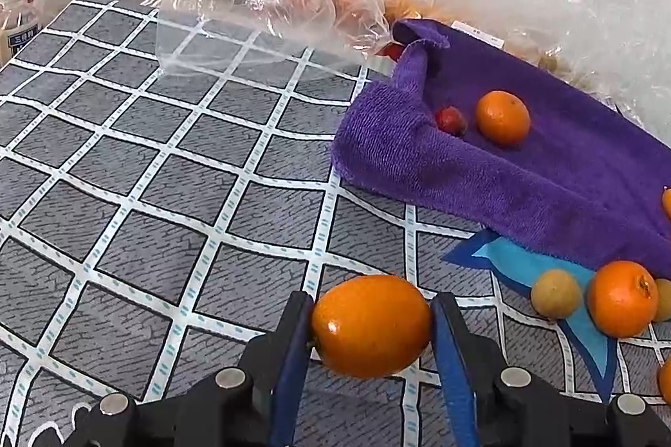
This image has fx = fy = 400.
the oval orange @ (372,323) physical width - 3.3cm
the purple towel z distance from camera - 19.0cm
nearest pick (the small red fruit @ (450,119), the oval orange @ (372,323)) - the oval orange
